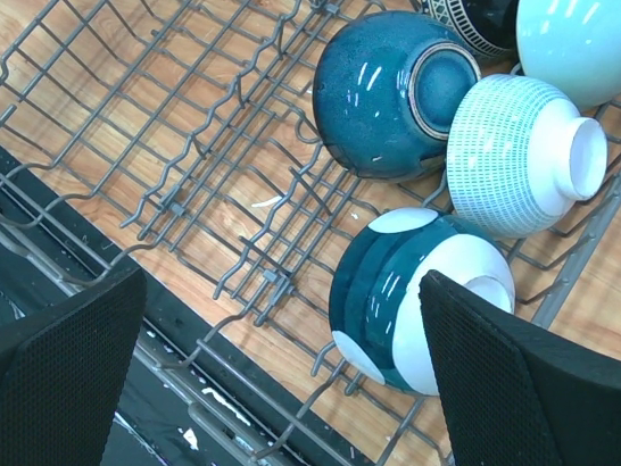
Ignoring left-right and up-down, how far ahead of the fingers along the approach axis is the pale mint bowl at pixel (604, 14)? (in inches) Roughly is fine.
8 inches
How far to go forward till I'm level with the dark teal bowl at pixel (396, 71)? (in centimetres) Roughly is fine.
18 centimetres
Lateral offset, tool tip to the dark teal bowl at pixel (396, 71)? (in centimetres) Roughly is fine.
right 6 centimetres
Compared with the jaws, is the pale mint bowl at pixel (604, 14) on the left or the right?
right
